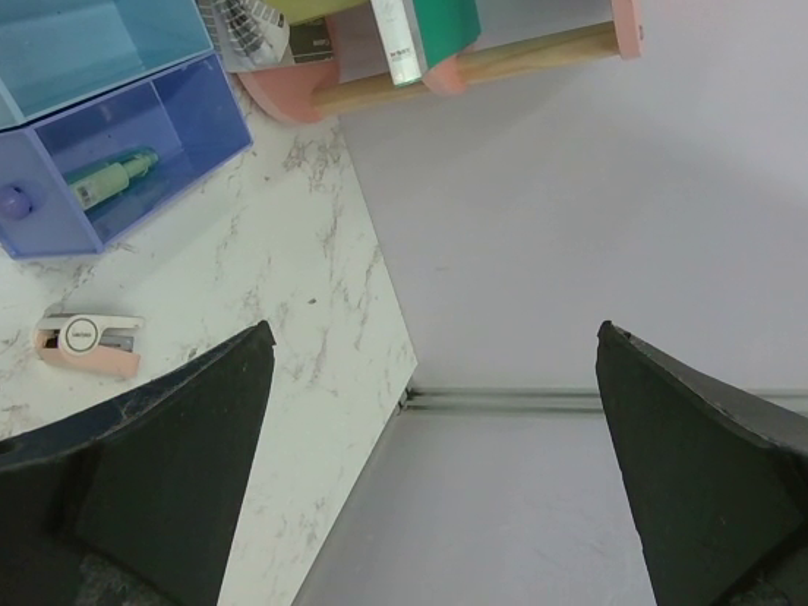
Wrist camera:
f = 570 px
- Before I do anything, I need to know how wide the pale pink stapler is.
- 1.3in
- From this vantage point, how far off is the blue bin at <76, 24>?
- 15.4in
- please estimate depth for the pale pink stapler
- 14.0in
- Estimate the true distance between the blue bin at <76, 24> and the pale pink stapler at <85, 341>.
- 8.6in
